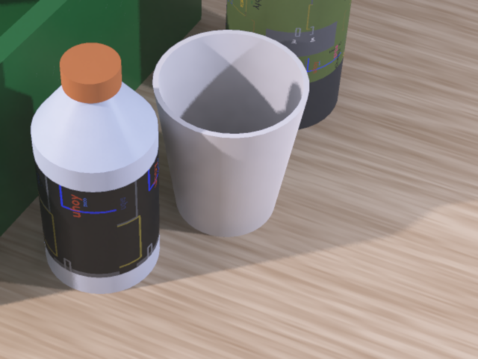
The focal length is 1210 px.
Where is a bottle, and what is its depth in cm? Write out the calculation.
Location: (97, 175)
Edges: (35, 169), (158, 166)
Apparent size = sqrt((158 - 35)^2 + (169 - 166)^2) = 123 px
Physical size ≈ 6.4 cm
Depth = focal length * physical size / apparent size = 1210 * 6.4 / 123 = 63.0 cm
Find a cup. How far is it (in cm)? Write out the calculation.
Location: (228, 102)
Edges: (188, 223), (247, 31)
Apparent size = sqrt((247 - 188)^2 + (223 - 31)^2) = 201 px
Physical size ≈ 11.8 cm
Depth = focal length * physical size / apparent size = 1210 * 11.8 / 201 = 71.0 cm
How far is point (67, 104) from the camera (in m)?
0.602
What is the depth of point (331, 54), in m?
0.739
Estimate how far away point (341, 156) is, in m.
0.759
